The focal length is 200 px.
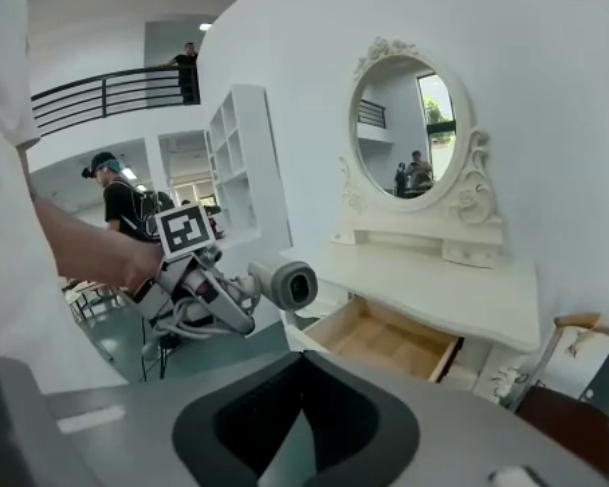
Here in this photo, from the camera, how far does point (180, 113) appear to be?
2.976 m

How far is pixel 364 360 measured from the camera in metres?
0.455

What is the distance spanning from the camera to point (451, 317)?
36.8 cm

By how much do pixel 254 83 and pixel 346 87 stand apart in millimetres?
1163

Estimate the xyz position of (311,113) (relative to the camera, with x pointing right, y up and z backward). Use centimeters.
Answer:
(4.7, 80.8, -114.7)

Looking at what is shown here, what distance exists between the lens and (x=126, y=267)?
17.6 cm

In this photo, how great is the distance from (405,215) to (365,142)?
1.359 feet

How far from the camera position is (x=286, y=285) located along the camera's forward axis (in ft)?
0.805

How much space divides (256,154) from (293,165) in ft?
1.048

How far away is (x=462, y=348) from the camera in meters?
0.366

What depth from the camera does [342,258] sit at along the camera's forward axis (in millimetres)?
835

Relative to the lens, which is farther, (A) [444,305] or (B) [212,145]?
(B) [212,145]

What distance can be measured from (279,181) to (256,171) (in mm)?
212

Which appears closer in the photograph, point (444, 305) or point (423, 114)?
point (444, 305)

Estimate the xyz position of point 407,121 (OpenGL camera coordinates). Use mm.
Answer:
(430, 519, -739)

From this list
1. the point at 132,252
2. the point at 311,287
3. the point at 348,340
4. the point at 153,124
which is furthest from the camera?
the point at 153,124

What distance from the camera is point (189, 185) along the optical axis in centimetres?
385.7

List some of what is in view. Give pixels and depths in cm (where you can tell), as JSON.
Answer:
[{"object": "hair dryer", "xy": [282, 285], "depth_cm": 24.3}, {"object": "oval mirror", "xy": [413, 140]}, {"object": "drawer", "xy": [392, 336], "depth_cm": 51.8}]
